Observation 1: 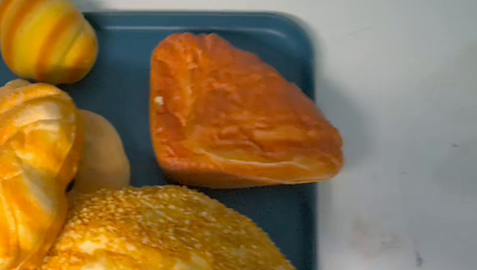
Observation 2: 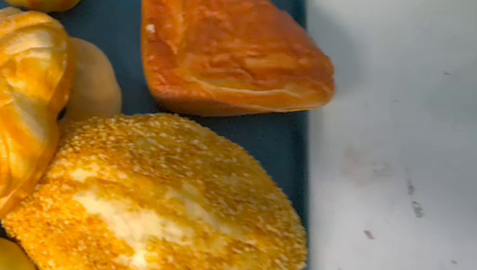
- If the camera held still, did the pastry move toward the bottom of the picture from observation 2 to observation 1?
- Yes
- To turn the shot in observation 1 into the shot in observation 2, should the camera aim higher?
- No
